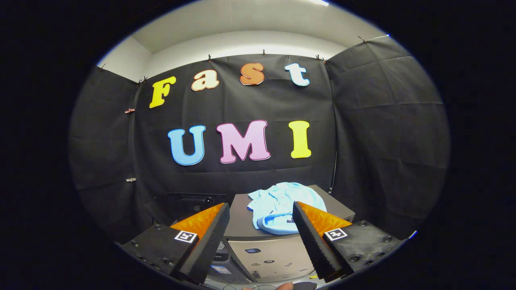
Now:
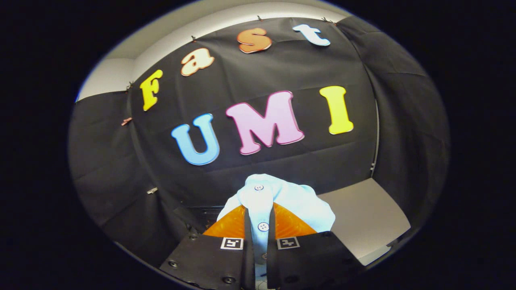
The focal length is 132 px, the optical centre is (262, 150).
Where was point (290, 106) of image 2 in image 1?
[264, 133]
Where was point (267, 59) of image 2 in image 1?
[257, 93]
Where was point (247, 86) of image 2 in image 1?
[237, 111]
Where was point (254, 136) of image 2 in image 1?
[233, 150]
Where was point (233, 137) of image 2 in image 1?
[217, 147]
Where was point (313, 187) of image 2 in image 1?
hidden
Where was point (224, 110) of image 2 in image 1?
[215, 126]
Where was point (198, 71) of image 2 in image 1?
[205, 89]
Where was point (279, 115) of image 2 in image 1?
[254, 137]
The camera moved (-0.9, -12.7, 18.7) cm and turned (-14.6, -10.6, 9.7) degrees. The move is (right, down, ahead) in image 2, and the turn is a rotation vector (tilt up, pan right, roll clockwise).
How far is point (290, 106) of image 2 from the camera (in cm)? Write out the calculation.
Match in image 1: (264, 133)
Lens distortion: too large to triangulate
Depth ≈ 61.8 cm
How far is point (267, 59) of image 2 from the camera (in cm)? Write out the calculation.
Match in image 1: (257, 93)
Lens distortion: too large to triangulate
Depth ≈ 54.3 cm
